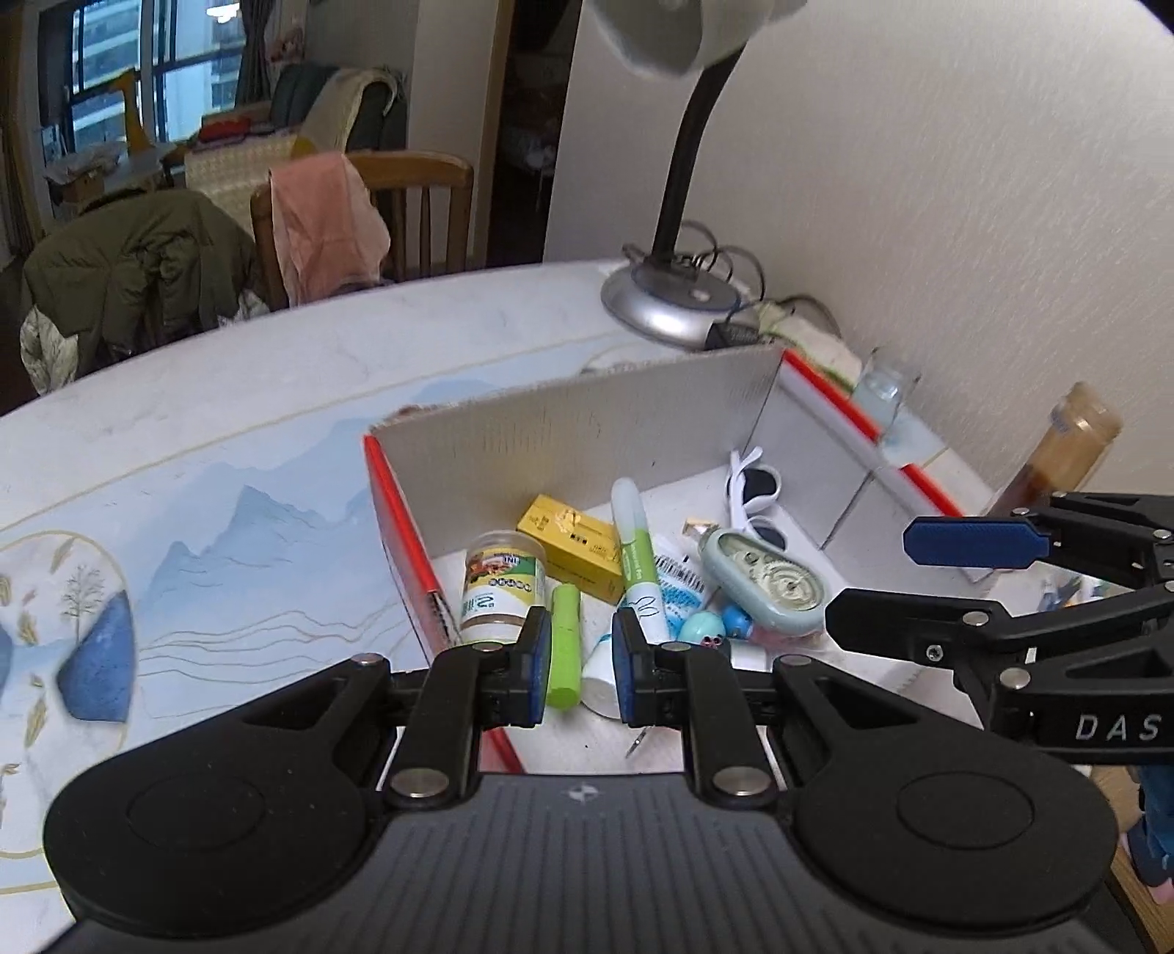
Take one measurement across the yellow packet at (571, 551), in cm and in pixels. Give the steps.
Real span ≈ 4.2 cm
Edge pixels: (559, 581), (587, 515)
Span in the image = √((587 - 559)² + (581 - 515)²) = 72 px
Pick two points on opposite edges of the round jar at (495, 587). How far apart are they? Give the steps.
Real span ≈ 4.3 cm
Edge pixels: (463, 587), (545, 587)
Span in the image = 545 - 463 = 82 px
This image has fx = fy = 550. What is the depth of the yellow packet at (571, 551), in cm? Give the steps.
Depth = focal length × real span / span in the image = 550 × 4.2 / 72 = 32.1 cm
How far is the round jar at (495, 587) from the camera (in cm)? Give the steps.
Depth = focal length × real span / span in the image = 550 × 4.3 / 82 = 28.8 cm
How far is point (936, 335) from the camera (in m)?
0.548
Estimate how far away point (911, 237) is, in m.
0.526
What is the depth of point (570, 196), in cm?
103.8
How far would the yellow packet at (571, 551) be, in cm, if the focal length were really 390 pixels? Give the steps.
Depth = focal length × real span / span in the image = 390 × 4.2 / 72 = 22.8 cm
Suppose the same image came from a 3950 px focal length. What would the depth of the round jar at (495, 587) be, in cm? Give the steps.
Depth = focal length × real span / span in the image = 3950 × 4.3 / 82 = 207.1 cm
